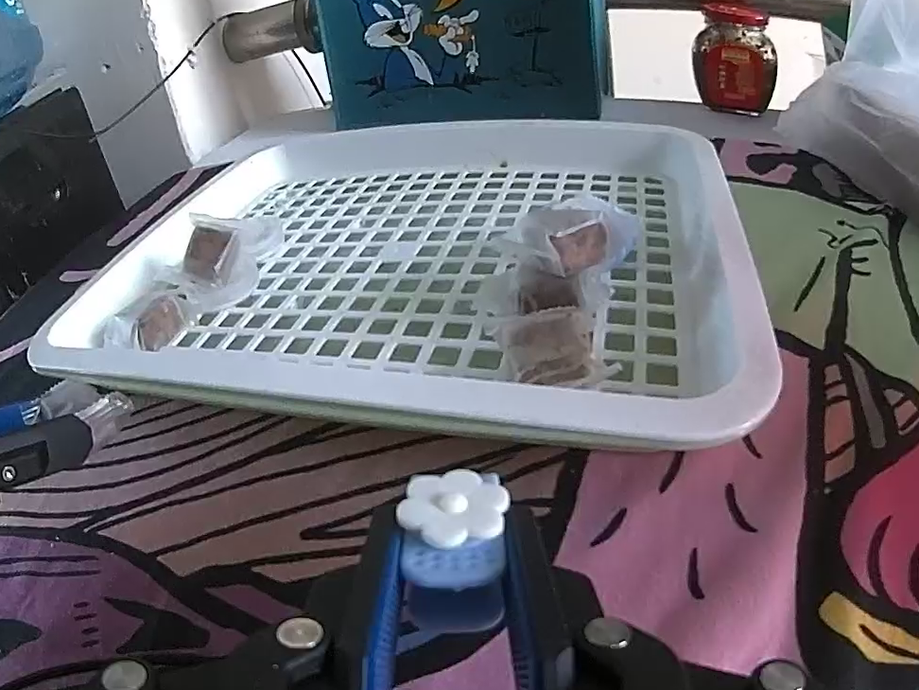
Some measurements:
> How far away does the white slotted tray located at (363, 324) sit from the point where this was shot (millimeters)? Roughly is fine.
Roughly 237mm
> Looking at the picture, what's the actual width of the white flower located at (458, 507) (millimeters)? Roughly is fine.
Roughly 22mm
> What's the camera's distance to the white flower located at (458, 507) (millimeters)? Roughly is fine.
Roughly 109mm
